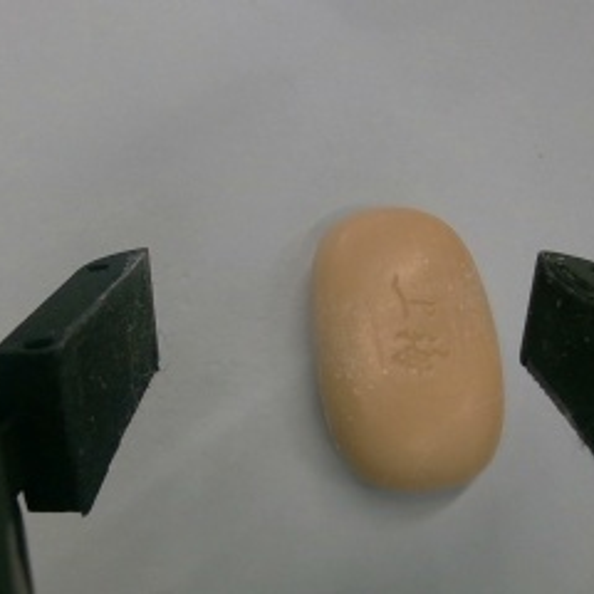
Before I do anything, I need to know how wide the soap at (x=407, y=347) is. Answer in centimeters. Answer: 5.6
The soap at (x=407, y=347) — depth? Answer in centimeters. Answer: 15.8
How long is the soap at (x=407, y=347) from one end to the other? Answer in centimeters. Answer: 8.8
